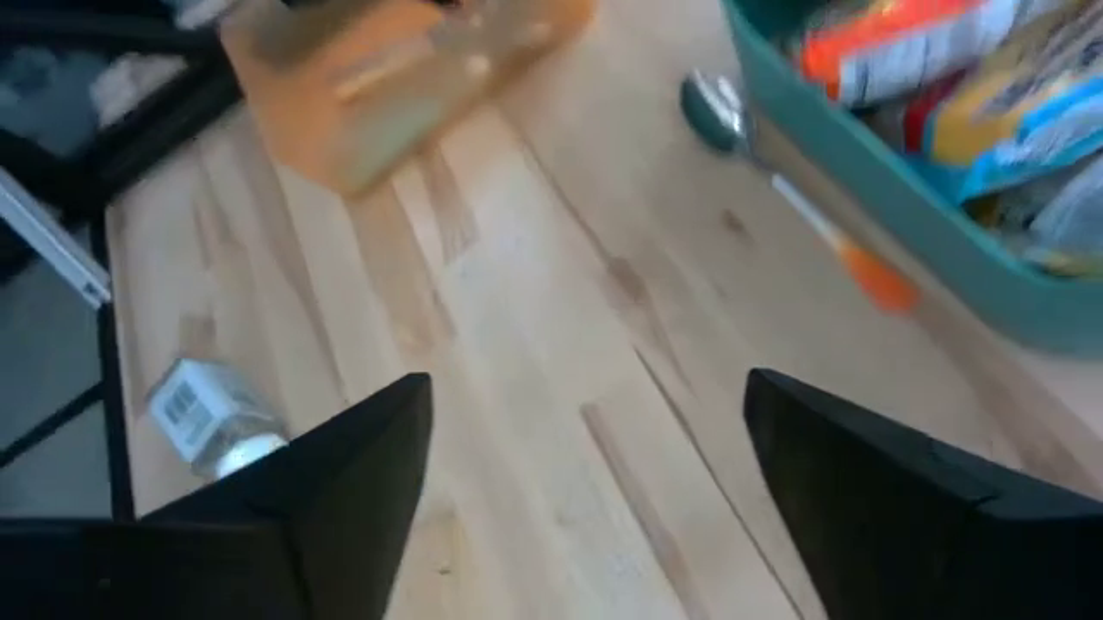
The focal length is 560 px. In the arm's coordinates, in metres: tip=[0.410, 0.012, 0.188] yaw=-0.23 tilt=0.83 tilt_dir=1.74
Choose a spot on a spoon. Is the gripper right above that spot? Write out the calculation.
Spoon: at (714, 109)
Going straight down, the gripper lands at: (724, 484)
Offset right in the image ≈ 0.020 m
Offset up in the image ≈ 0.199 m
Image right, in the arm's axes = (cos(yaw), sin(yaw)) = (cos(-0.23), sin(-0.23)) = (0.974, -0.228)
Image up, in the arm's axes = (-sin(yaw), cos(yaw)) = (0.228, 0.974)
Move = offset right × image right + offset up × image up = 0.020 × (0.974, -0.228) + 0.199 × (0.228, 0.974) = (0.065, 0.189) m
Target = tip + move = (0.410, 0.012) + (0.065, 0.189) = (0.475, 0.201) m
Length of the move = √(0.065² + 0.189²) = 0.200 m
Lined up (within 0.02 m)? 0.200 ≥ 0.02, so no
